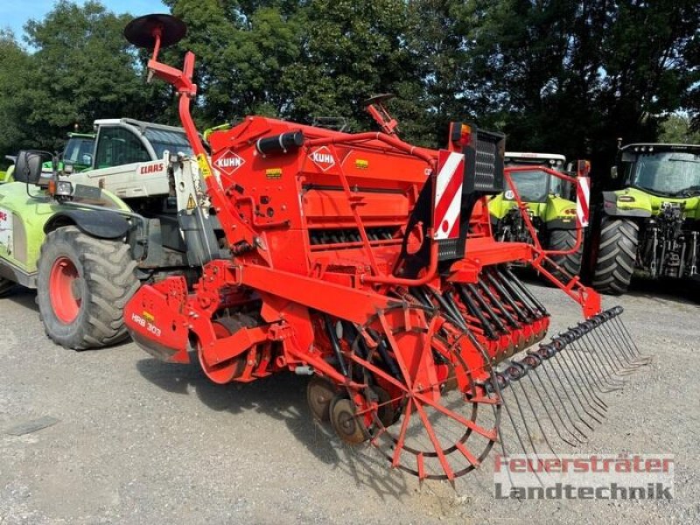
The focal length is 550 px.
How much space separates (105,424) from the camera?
11.6 ft

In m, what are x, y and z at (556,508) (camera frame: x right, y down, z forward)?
(1.02, 1.22, 2.72)

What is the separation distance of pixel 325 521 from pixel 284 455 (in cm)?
65

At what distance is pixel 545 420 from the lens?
12.1 feet

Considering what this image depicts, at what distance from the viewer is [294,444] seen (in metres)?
3.31

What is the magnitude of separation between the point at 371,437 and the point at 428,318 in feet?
2.22

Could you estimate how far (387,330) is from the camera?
2686 millimetres

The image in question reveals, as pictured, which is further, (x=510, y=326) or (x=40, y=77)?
(x=40, y=77)

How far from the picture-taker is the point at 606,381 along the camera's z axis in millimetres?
4289

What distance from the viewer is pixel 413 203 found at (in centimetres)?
445

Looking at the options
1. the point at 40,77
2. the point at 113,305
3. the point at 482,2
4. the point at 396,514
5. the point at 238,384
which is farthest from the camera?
the point at 40,77

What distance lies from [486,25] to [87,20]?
1820 centimetres

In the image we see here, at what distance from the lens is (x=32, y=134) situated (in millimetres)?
24422

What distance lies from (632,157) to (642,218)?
54.9 inches

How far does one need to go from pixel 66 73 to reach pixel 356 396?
2397 centimetres

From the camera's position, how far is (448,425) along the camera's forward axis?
353 cm

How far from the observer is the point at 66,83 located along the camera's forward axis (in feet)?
71.6

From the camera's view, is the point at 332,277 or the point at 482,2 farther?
the point at 482,2

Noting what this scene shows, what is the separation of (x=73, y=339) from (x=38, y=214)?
162 cm

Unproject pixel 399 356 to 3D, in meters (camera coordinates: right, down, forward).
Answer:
(0.24, 0.46, 2.66)

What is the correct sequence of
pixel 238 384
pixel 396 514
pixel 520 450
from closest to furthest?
1. pixel 396 514
2. pixel 520 450
3. pixel 238 384

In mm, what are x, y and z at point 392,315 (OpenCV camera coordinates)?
(209, 261, 2711)
